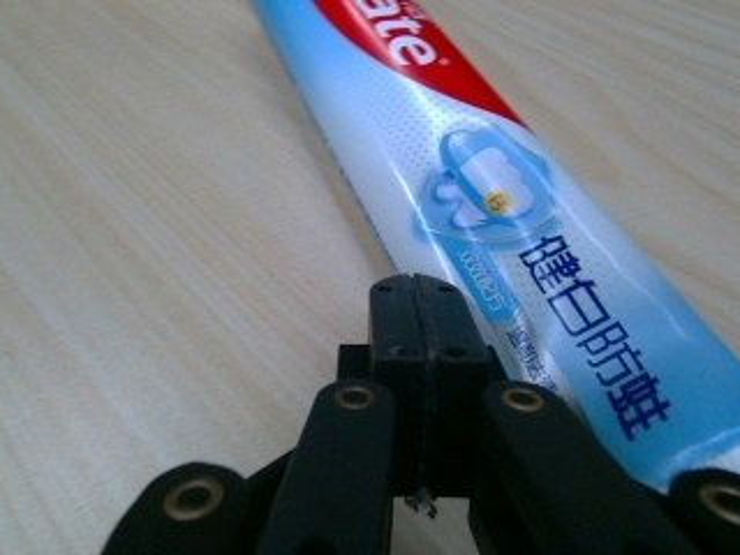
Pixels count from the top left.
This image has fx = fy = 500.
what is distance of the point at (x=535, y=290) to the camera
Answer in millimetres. 106
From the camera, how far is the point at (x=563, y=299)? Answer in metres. 0.108
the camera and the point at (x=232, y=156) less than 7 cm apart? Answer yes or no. No
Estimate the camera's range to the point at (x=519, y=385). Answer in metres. 0.073
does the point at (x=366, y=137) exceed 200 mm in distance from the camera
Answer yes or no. No
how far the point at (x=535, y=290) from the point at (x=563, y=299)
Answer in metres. 0.007
